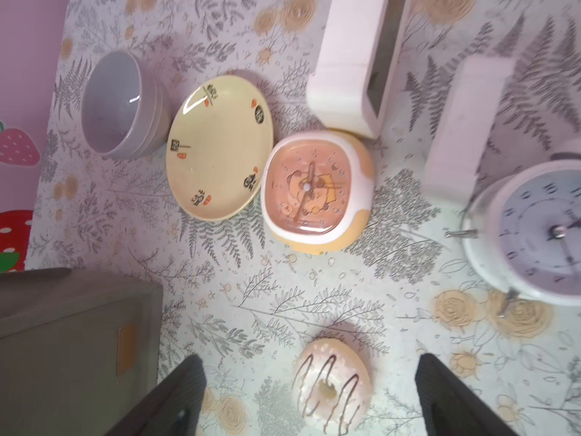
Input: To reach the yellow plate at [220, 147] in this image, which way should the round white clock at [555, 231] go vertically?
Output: up
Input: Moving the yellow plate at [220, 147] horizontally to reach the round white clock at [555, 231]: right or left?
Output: right
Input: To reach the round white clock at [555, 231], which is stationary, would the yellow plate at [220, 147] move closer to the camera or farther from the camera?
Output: closer
